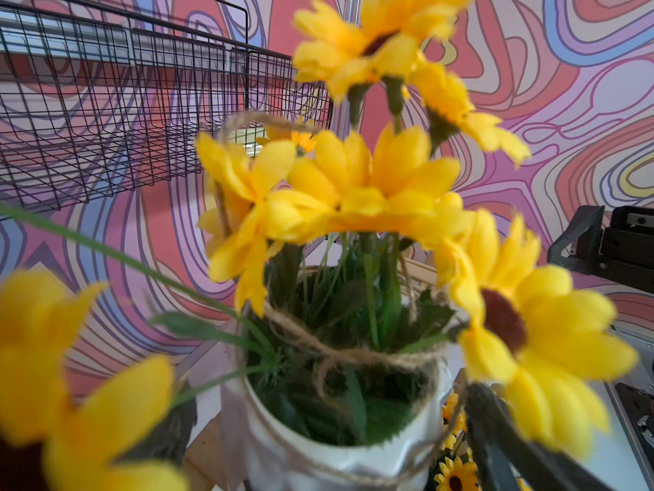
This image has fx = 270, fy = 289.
1. How far do I shift left or right to line up with the white ribbed sunflower pot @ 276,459? Report lengths in centimetres.
left by 1.4
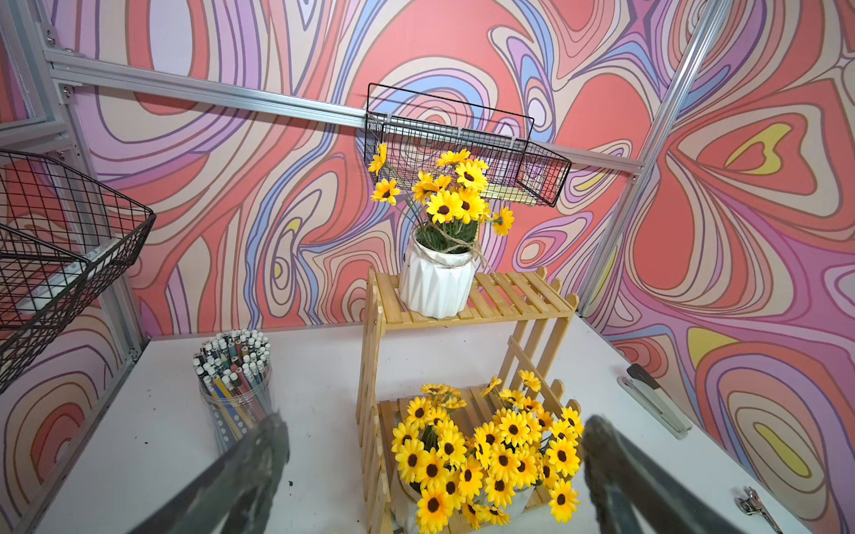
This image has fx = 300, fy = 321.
2. How far do I shift left or right to line up with the white ribbed sunflower pot @ 437,275? Report lengths in centimetres.
right by 1.0
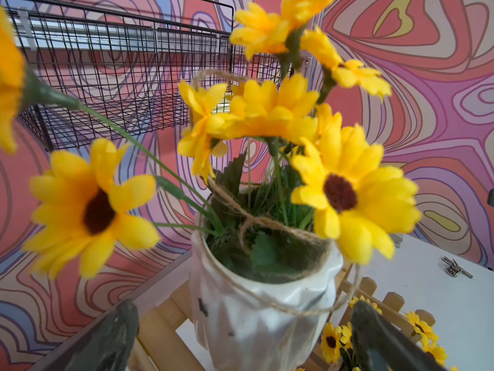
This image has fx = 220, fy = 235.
3. How far do I shift left or right to line up with the white ribbed sunflower pot @ 257,341? Report lengths in centimetres.
right by 0.8
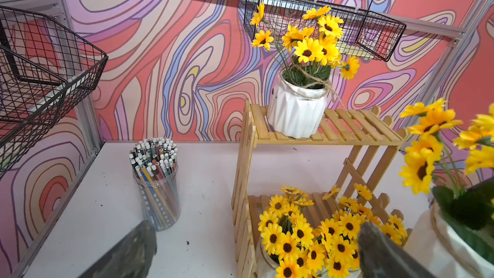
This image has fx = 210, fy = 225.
4. How far do I shift left or right to line up with the white ribbed sunflower pot @ 297,106? Report lengths in centimetres.
right by 6.7
